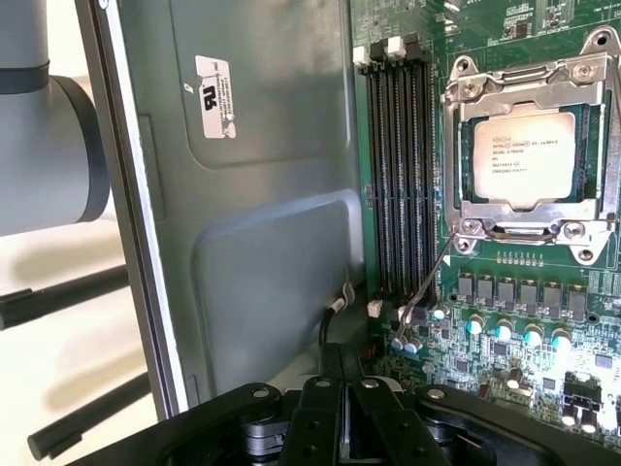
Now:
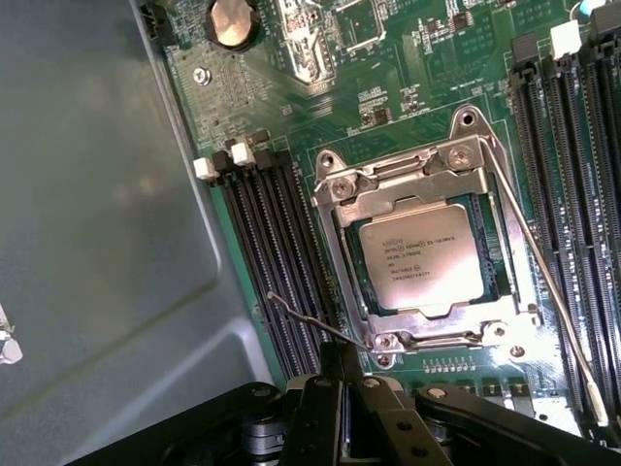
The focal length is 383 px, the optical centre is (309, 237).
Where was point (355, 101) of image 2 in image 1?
[502, 15]
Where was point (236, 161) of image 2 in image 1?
[389, 51]
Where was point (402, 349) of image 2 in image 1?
[483, 236]
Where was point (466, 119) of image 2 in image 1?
[600, 40]
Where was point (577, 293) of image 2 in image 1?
out of view
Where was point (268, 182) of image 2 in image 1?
[408, 77]
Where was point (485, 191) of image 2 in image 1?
[598, 103]
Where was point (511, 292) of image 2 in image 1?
[596, 197]
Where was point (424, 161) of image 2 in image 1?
[550, 72]
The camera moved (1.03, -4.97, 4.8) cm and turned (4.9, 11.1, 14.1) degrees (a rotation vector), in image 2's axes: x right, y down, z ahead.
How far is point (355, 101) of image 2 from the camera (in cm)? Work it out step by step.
Same point in image 1: (502, 15)
Lens distortion: small
Without the rotation = (502, 15) rotated by (-4.9, -11.1, -14.1) degrees = (362, 41)
Disparity in y = 41 - 101 = -60 px
Pixels from centre = 41 - 237 = -196 px
Depth = (focal length · move down - pixels from centre · move ahead) / disparity = (383 · (-4.97) - (-196) · 4.8) / (-60) = (-1903.51 - (-940.8)) / (-60) = -962.71 / (-60) = 16.0 cm
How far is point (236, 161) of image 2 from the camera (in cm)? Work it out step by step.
Same point in image 1: (389, 51)
Lens distortion: small
Without the rotation = (389, 51) rotated by (-4.9, -11.1, -14.1) degrees = (272, 87)
Disparity in y = 87 - 161 = -74 px
Pixels from centre = 87 - 237 = -150 px
Depth = (focal length · move down - pixels from centre · move ahead) / disparity = (383 · (-4.97) - (-150) · 4.8) / (-74) = (-1903.51 - (-720)) / (-74) = -1183.51 / (-74) = 16.0 cm
